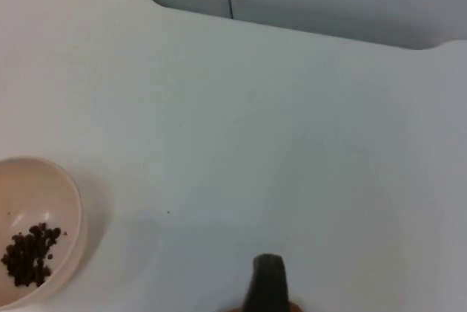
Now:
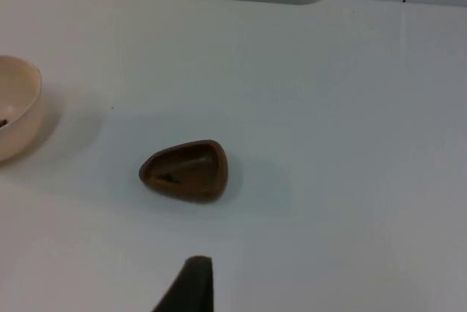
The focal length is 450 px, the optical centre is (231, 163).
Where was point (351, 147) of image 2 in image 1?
out of view
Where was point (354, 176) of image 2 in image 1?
out of view
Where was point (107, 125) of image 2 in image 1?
[162, 243]
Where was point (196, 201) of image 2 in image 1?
out of view
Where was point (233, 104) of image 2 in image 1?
[318, 223]
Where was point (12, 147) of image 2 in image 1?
[50, 294]
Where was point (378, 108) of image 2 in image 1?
out of view
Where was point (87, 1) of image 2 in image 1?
[140, 27]
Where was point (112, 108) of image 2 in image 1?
[168, 213]
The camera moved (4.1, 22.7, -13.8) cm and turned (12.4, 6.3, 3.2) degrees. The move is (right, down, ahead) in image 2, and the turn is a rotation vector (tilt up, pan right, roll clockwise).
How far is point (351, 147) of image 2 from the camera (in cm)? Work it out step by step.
In image 1: out of view, so can't triangulate
Depth ≈ 51.4 cm
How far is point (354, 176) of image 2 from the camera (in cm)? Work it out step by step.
In image 1: out of view, so can't triangulate
Depth ≈ 48.7 cm
